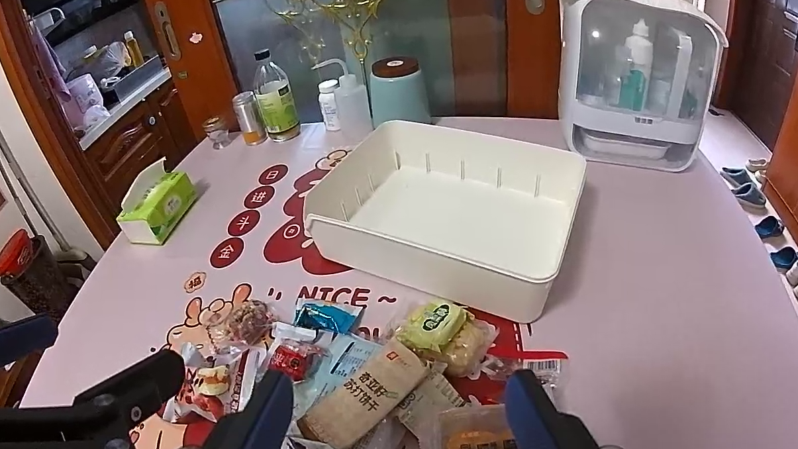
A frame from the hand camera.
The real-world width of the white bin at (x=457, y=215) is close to 329 mm.
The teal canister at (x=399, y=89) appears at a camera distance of 668 mm.
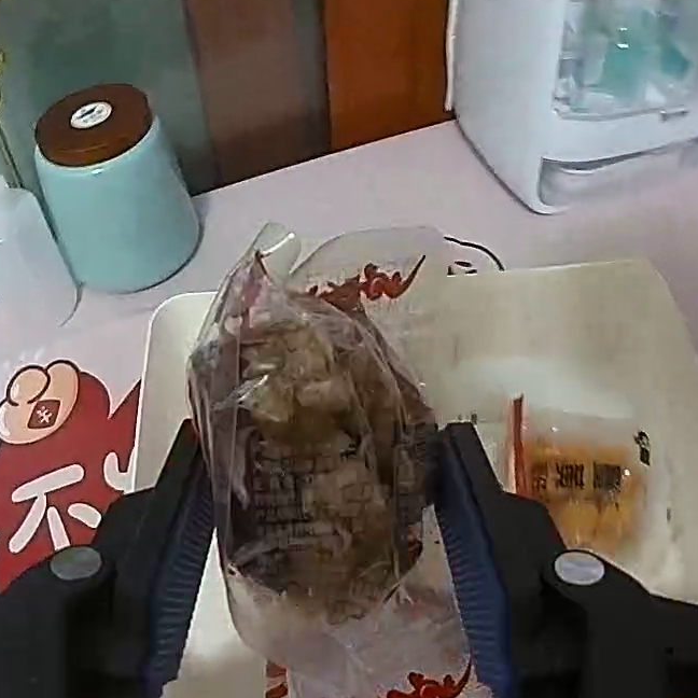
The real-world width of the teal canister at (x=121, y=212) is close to 101 mm.
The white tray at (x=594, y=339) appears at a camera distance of 429 mm.
